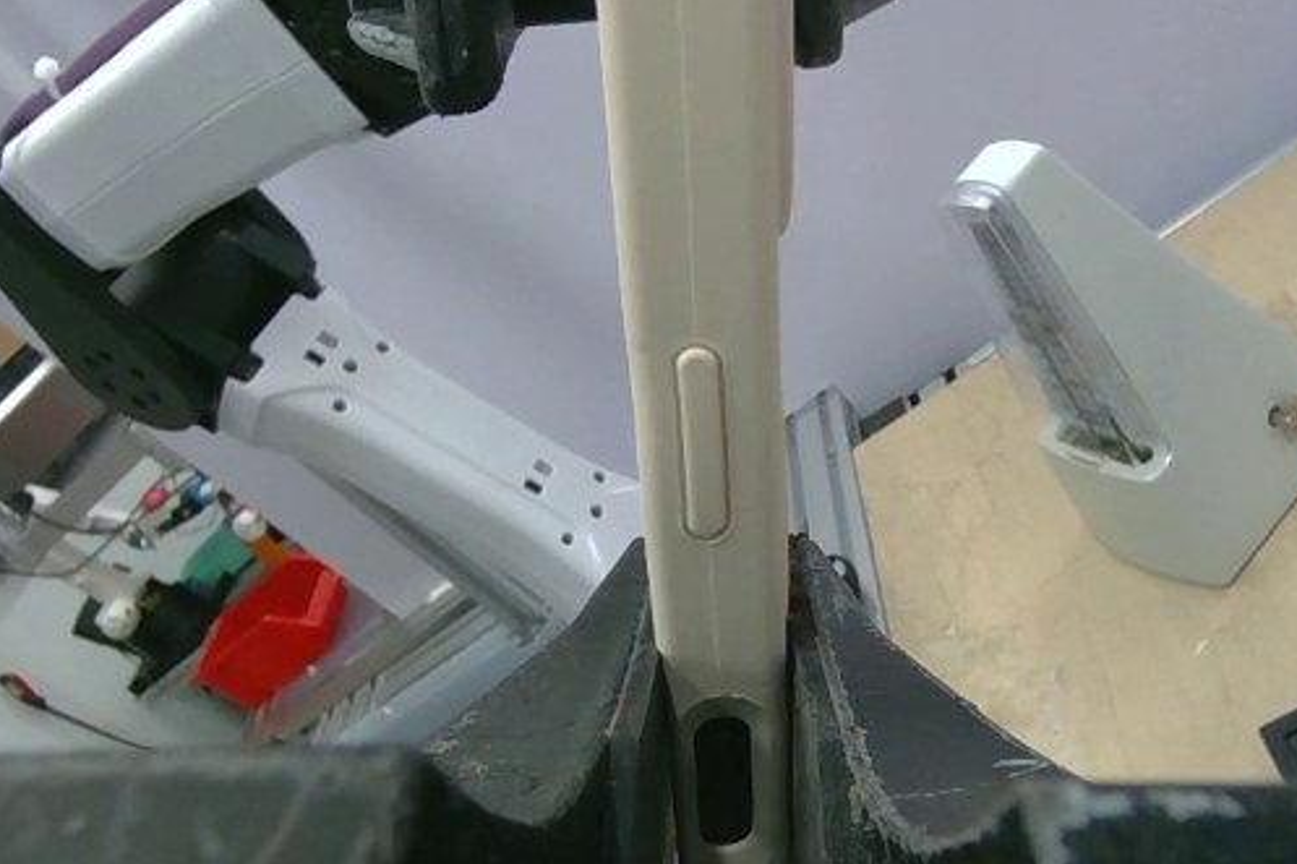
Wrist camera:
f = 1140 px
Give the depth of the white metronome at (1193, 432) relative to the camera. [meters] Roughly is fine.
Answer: 0.47 m
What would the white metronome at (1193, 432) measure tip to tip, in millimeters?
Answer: 168 mm
